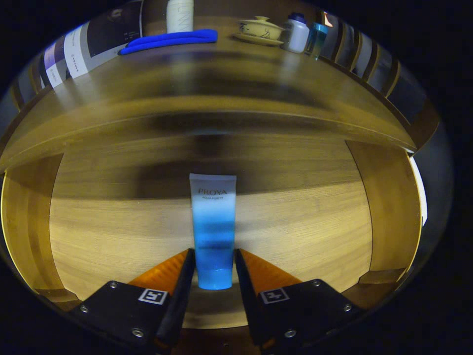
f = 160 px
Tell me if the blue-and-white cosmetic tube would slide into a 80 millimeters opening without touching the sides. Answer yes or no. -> Yes.
